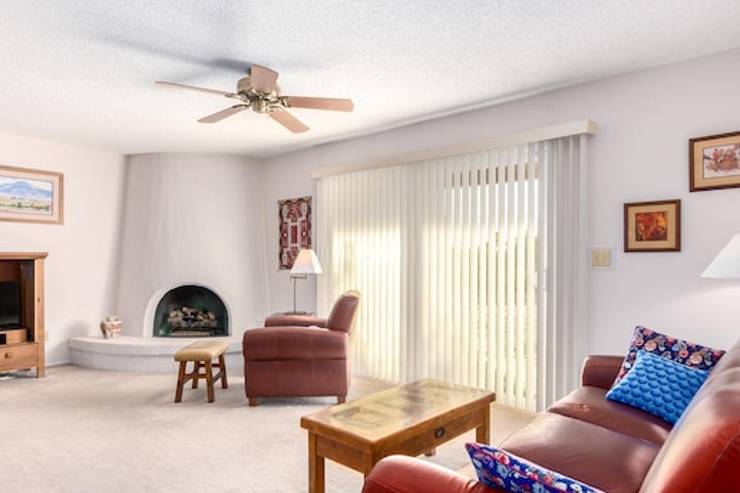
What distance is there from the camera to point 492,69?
3297 mm

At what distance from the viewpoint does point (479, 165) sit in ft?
13.3

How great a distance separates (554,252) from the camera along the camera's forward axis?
3603 millimetres

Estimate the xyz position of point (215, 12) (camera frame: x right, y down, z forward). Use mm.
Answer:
(-804, -1221, 2541)

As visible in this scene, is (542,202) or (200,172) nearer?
(542,202)

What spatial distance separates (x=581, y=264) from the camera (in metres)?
3.49

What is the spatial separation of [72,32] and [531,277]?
3408 millimetres

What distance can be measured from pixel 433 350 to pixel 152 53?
317 cm

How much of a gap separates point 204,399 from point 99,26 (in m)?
2.86

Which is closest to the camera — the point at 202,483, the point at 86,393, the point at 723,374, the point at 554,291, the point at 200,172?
the point at 723,374

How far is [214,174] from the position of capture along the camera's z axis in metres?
6.07

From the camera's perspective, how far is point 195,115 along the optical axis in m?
4.37

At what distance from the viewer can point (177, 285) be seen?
5.90 metres

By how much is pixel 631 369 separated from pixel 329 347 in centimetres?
220

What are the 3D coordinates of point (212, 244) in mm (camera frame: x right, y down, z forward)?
(-1967, -23, 6015)

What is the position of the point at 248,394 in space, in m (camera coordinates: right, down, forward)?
(-0.97, 1.20, 3.83)

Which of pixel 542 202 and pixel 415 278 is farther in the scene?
pixel 415 278

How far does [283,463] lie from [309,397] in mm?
1291

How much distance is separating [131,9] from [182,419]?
2.71 metres

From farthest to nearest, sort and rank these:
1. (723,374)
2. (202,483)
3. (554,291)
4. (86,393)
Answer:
(86,393) → (554,291) → (202,483) → (723,374)

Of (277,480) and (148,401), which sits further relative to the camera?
(148,401)

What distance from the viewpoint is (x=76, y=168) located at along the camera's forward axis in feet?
18.3

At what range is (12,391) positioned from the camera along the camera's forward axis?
4284mm
